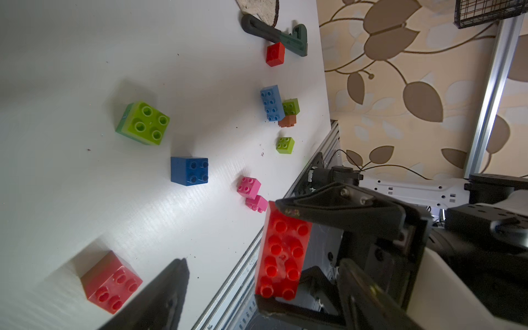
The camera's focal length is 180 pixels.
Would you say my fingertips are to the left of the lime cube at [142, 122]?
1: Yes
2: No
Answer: 2
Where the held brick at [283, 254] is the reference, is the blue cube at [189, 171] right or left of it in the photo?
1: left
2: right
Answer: 1
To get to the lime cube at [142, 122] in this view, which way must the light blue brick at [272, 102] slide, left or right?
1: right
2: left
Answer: 2
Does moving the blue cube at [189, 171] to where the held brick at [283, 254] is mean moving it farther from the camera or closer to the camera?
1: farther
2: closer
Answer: 2
